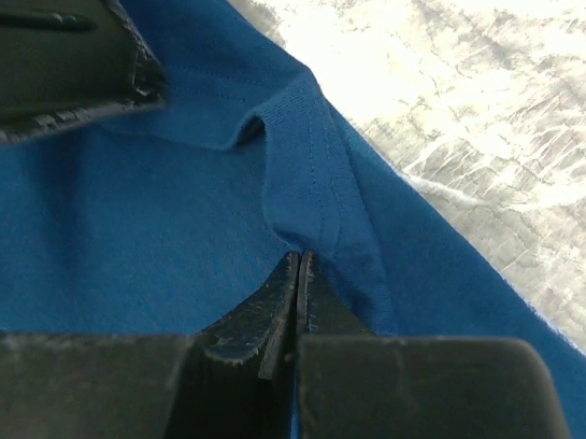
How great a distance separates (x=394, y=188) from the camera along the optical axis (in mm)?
145

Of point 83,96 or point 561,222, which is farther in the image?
point 561,222

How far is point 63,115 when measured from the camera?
10.2 centimetres

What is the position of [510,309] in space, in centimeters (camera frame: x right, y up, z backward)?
(7.6, -3.2, -14.4)

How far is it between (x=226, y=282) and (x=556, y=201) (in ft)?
0.39

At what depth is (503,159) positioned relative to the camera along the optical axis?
143 mm

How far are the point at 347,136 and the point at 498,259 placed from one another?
7.1 cm

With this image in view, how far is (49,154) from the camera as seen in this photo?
148mm

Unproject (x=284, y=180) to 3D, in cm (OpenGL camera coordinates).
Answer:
(-0.3, 1.3, -13.9)

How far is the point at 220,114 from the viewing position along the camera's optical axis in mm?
142

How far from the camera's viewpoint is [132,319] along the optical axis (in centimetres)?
15.2

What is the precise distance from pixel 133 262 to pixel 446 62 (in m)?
0.13

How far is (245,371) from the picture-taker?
44 mm

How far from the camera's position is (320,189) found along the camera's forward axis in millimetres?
140

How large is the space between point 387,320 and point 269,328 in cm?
8.0

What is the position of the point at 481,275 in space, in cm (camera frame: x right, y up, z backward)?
(6.6, -2.0, -14.5)

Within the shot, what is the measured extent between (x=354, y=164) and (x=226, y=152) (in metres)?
0.04

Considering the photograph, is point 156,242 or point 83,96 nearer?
point 83,96

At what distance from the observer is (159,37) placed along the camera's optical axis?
0.456 feet

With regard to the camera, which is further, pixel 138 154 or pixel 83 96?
pixel 138 154

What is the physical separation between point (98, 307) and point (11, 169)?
5.6cm
